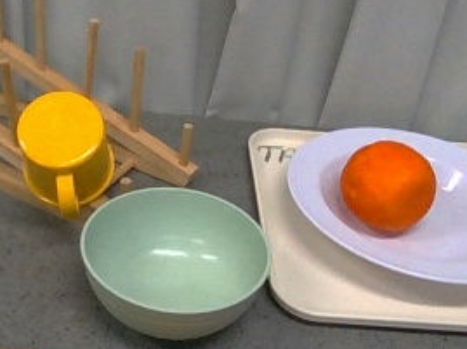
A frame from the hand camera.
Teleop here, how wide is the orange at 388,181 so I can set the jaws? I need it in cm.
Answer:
7.7
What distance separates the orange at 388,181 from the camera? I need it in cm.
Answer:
56.8
